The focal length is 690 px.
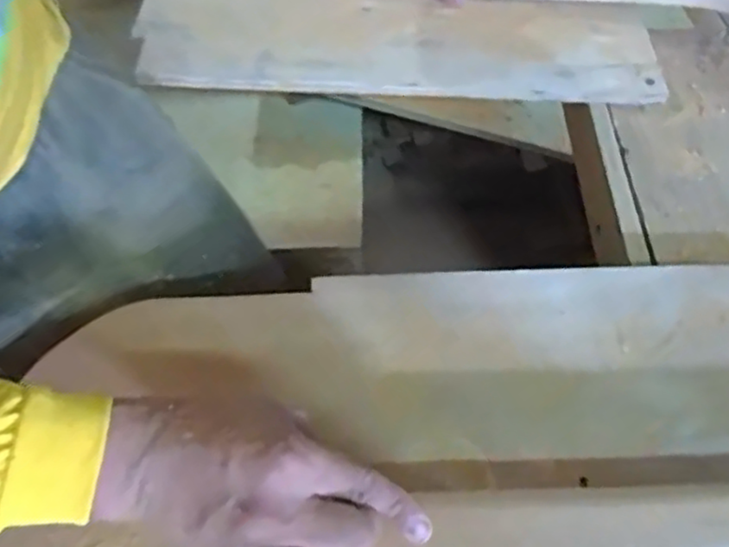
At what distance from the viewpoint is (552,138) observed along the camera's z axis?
0.931 metres

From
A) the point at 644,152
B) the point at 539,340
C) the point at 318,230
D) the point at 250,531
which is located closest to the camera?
the point at 250,531

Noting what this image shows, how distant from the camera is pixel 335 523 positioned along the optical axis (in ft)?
1.148

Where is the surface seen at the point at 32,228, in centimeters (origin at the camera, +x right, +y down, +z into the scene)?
(-21.8, -3.3, 49.6)

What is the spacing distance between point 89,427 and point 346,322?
0.180m

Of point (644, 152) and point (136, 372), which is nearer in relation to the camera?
point (136, 372)

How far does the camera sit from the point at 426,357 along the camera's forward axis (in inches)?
18.83

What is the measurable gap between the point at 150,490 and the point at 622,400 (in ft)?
0.937

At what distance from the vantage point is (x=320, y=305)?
50.5 centimetres

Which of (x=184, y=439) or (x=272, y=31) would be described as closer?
(x=184, y=439)

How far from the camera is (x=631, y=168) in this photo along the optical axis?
0.578m

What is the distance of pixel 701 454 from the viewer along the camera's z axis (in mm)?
421

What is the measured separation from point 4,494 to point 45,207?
21.0 cm

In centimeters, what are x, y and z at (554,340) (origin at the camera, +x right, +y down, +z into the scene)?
(13.4, 4.8, 47.9)

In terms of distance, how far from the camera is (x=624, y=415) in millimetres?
444

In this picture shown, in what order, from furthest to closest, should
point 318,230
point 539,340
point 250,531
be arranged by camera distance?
point 318,230, point 539,340, point 250,531

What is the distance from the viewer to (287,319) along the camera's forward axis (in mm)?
503

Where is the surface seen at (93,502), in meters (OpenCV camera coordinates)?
(-0.128, 0.108, 0.371)

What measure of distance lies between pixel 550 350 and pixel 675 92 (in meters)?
0.328

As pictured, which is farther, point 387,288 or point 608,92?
point 608,92

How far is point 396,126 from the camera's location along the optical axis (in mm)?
1201

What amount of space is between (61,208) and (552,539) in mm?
381

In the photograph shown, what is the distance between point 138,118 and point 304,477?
0.319 m
